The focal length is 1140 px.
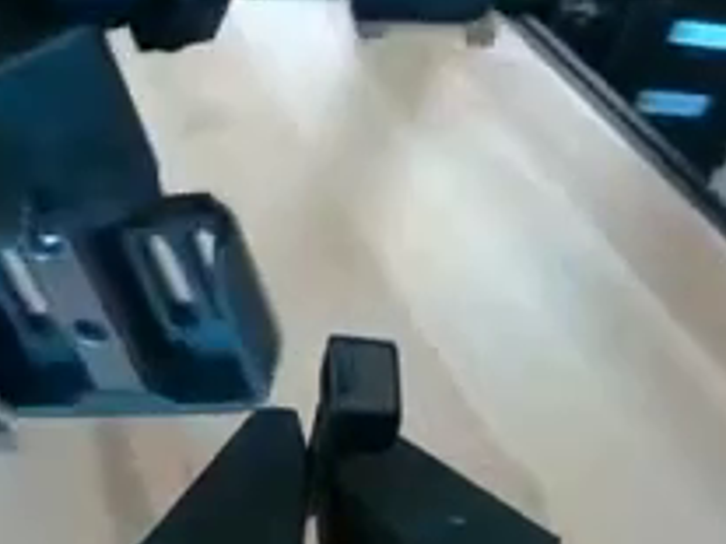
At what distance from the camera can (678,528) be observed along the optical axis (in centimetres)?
27.9

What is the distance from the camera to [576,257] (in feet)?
1.207

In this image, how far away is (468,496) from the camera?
85mm

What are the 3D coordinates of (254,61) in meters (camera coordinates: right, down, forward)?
(-0.041, -0.077, 0.416)

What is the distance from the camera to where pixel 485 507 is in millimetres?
83

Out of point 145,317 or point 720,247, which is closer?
point 145,317

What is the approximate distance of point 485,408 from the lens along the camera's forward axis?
292mm

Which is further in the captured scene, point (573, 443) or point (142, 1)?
point (573, 443)

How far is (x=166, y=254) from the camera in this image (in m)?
0.173

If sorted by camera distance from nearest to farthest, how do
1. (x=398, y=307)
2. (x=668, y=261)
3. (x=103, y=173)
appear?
(x=103, y=173) < (x=398, y=307) < (x=668, y=261)

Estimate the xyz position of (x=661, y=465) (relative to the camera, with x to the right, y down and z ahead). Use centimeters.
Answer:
(7.2, 4.8, 29.6)

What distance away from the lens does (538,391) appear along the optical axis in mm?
306

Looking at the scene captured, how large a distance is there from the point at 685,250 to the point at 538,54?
14.4cm

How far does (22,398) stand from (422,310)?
14.4 centimetres

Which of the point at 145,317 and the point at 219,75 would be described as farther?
the point at 219,75

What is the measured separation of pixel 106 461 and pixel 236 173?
0.133 meters

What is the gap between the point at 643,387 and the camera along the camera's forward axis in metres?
0.321

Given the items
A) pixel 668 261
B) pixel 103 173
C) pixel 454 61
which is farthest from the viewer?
pixel 454 61

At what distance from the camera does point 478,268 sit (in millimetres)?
346

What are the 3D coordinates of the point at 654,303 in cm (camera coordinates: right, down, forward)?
(8.6, 0.9, 36.0)

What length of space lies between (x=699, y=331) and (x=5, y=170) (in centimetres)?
26.0

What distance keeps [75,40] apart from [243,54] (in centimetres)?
28.4

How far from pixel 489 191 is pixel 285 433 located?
299mm
